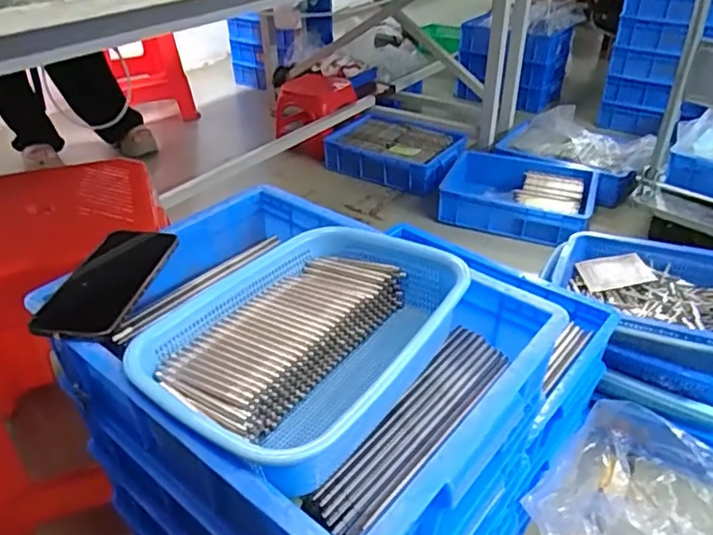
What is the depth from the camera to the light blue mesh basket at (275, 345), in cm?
51.2
